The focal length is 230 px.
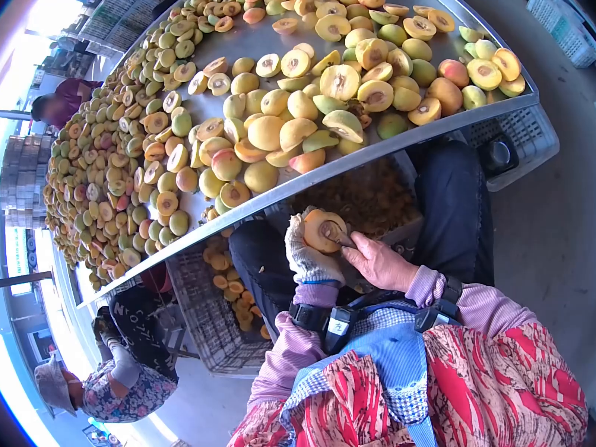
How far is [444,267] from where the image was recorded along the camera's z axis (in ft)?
0.987

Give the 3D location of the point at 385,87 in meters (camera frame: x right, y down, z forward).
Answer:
(0.129, -0.208, 0.285)

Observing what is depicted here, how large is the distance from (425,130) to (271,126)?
9.51 inches

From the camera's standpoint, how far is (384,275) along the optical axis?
28.8cm

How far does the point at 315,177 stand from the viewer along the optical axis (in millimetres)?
339

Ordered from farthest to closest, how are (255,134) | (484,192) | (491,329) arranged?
(255,134)
(484,192)
(491,329)

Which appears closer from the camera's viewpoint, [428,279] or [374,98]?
[428,279]

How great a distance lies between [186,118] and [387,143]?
1.511ft

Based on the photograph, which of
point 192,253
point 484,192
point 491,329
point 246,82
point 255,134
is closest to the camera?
point 491,329

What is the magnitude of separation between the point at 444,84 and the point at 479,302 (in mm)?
338

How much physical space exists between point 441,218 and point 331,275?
0.629 feet

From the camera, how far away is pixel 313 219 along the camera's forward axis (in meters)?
0.357

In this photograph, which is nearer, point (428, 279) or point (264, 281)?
point (428, 279)

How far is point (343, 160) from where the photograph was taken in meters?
0.325

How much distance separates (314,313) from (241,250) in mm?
174

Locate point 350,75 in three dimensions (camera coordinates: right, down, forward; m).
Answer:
(0.079, -0.233, 0.299)

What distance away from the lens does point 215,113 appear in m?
0.483

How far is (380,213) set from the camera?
55.0cm

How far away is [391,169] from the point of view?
55.2cm

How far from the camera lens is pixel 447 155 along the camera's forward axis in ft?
0.939

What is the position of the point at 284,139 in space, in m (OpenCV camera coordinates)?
(-0.021, -0.128, 0.332)

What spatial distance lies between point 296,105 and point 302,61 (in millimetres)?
103
